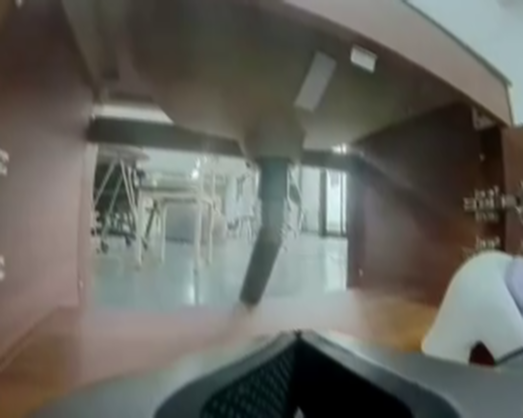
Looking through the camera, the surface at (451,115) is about 34.8 cm away.
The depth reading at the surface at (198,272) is 132.0 cm.
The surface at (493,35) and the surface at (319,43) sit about 297.3 cm from each other.
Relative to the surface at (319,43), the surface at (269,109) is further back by 5.8 cm.
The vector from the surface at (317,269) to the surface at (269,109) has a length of 137.6 cm.
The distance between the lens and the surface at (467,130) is 32.1 cm.
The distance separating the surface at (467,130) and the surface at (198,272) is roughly 127.1 cm.
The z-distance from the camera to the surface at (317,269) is 152.7 cm.
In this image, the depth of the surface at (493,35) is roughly 163.7 cm.
